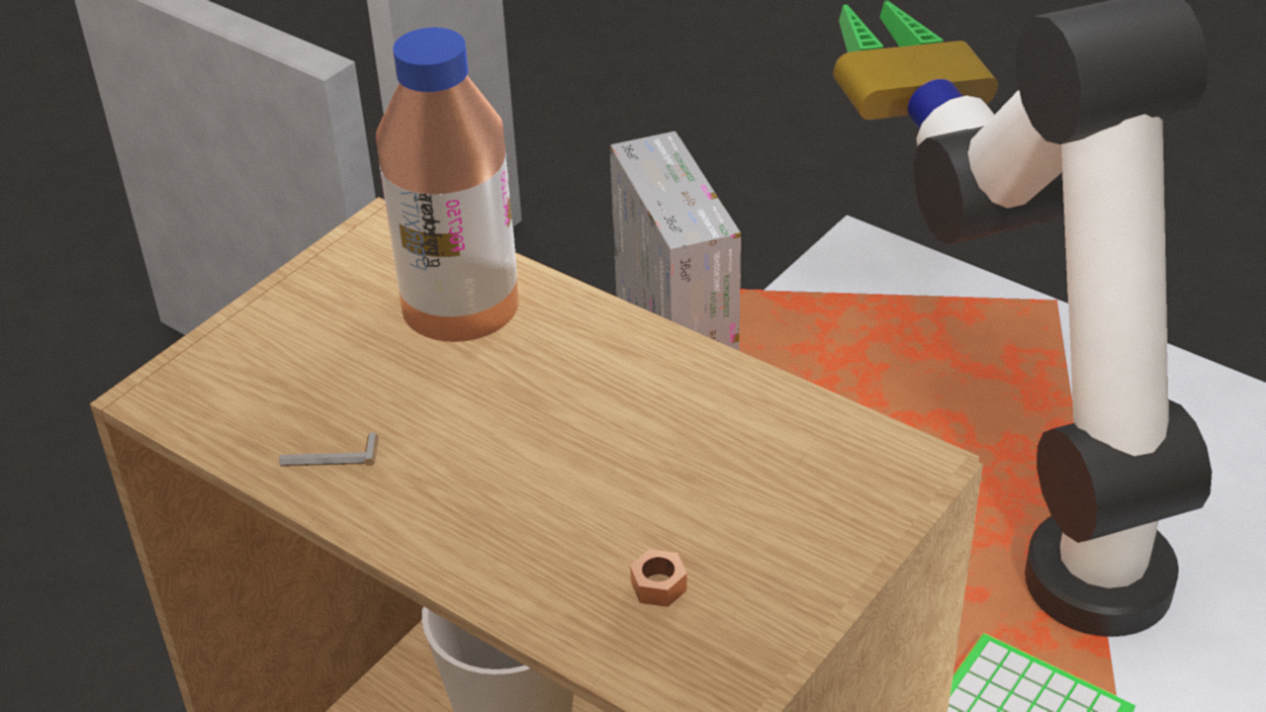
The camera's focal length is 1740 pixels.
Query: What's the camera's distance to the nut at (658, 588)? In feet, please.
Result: ~2.2ft
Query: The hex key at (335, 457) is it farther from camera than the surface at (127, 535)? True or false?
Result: False
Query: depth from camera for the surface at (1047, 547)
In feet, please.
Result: ~4.7ft
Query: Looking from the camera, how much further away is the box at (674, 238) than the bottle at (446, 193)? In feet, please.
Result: ~2.5ft
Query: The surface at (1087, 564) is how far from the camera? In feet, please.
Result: ~4.6ft
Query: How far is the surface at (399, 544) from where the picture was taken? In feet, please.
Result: ~2.3ft
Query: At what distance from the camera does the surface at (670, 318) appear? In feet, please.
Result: ~5.0ft
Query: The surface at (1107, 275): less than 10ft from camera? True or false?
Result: True
